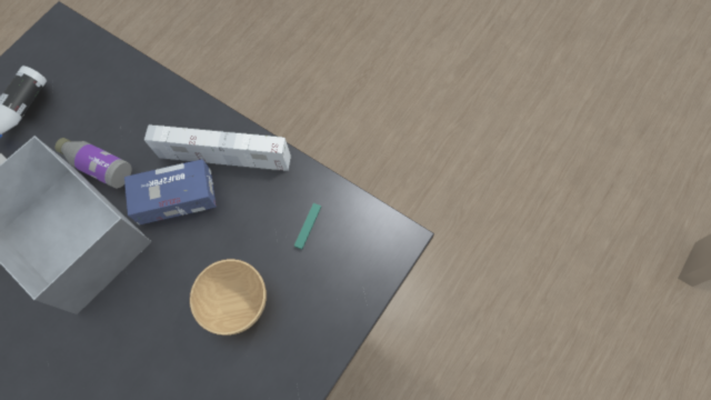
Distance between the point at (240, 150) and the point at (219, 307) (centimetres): 28.4
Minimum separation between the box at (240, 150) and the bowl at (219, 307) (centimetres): 20.0
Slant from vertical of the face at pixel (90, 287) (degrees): 0
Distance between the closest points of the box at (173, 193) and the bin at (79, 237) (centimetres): 0.7
